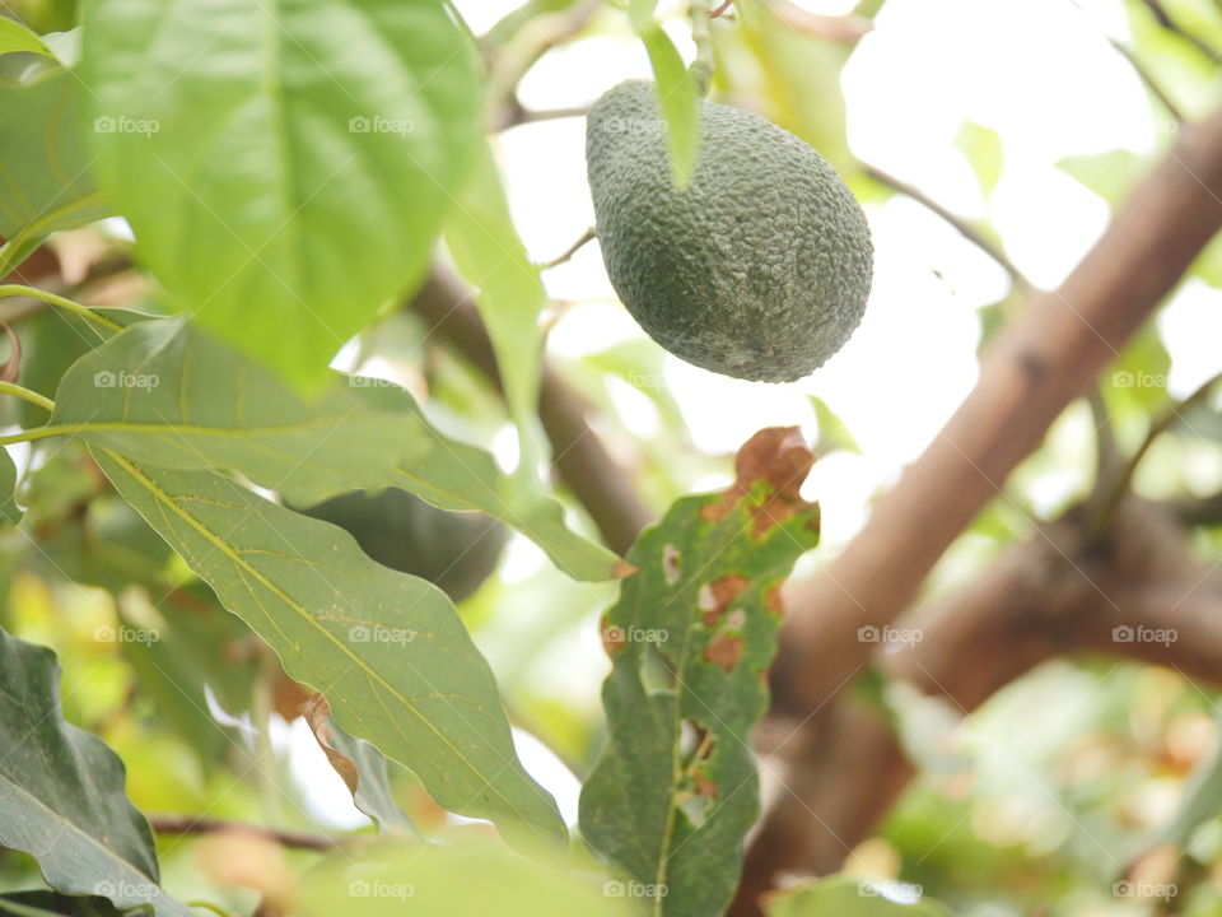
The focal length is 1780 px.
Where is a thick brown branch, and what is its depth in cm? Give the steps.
Pixel: (554, 415)
Edges: (429, 278), (640, 527)
Apparent size = √((640 - 429)² + (527 - 278)²) = 326 px
Real size ≈ 14.0 cm
Distance from the camera = focal length × real size / apparent size = 1780 × 14.0 / 326 = 76.4 cm
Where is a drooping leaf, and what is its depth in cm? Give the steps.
Pixel: (351, 637)
Edges: (99, 450), (561, 824)
Apparent size = √((561 - 99)² + (824 - 450)²) = 594 px
Real size ≈ 16.7 cm
Distance from the camera = focal length × real size / apparent size = 1780 × 16.7 / 594 = 50.0 cm
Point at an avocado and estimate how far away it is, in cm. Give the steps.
Pixel: (728, 238)
Edges: (591, 111), (843, 343)
Apparent size = √((843 - 591)² + (343 - 111)²) = 343 px
Real size ≈ 9.9 cm
Distance from the camera = focal length × real size / apparent size = 1780 × 9.9 / 343 = 51.4 cm
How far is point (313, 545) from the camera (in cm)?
49.2
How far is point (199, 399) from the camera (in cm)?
43.5
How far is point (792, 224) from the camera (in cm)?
50.7
